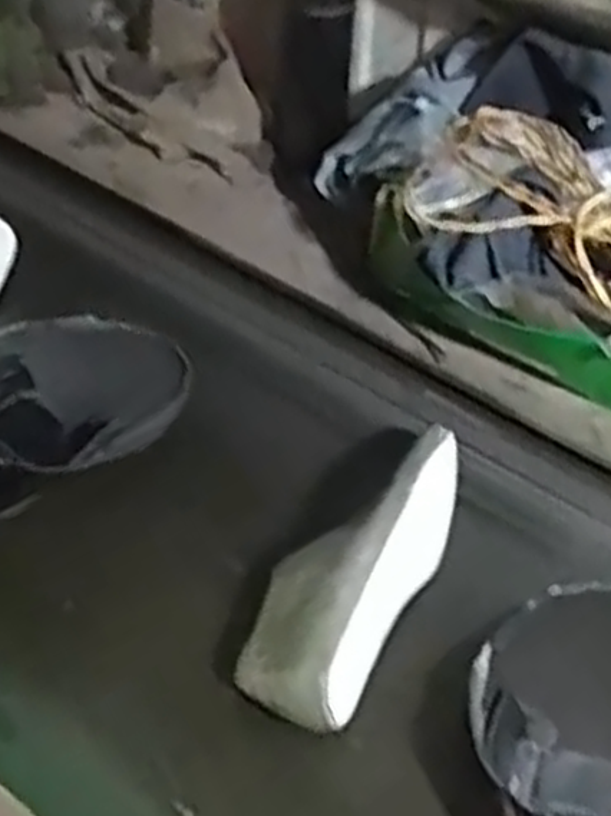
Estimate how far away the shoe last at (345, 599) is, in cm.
76.2
